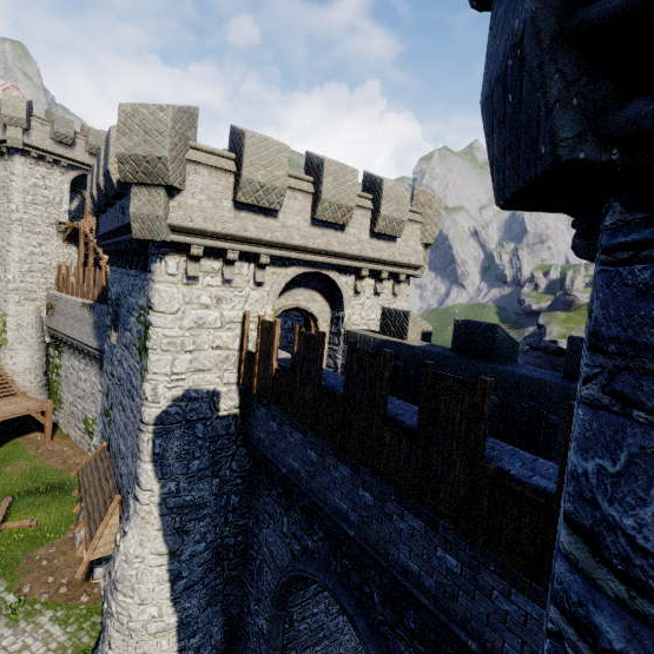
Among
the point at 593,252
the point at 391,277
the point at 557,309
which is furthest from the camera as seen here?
the point at 557,309

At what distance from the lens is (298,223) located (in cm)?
1158

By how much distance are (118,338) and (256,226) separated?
7.78 m

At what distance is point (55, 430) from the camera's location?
1123 inches

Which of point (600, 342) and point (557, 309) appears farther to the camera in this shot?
point (557, 309)

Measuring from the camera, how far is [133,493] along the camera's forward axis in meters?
11.1

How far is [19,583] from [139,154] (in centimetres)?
1801

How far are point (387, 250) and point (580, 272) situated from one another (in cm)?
7814

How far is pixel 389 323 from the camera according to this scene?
12.8m

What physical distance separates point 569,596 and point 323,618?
496 inches

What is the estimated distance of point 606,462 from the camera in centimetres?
184

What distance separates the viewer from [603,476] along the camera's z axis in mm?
1847

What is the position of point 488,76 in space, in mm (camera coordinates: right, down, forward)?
(950, -1481, 2113)

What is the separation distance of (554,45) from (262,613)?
1441 cm

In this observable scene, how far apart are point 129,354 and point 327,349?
6759mm

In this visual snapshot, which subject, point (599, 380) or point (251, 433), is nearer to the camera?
point (599, 380)

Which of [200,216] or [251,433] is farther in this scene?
[251,433]

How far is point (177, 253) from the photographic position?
33.4ft

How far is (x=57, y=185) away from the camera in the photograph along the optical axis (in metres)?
28.8

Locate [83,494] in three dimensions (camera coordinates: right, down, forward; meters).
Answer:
(-9.06, 6.16, 14.65)

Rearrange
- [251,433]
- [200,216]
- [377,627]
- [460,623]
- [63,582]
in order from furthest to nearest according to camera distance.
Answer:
[63,582] → [251,433] → [200,216] → [377,627] → [460,623]

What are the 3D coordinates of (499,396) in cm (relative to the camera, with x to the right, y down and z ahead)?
(409, 162, 894)

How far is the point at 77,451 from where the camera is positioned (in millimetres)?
25872
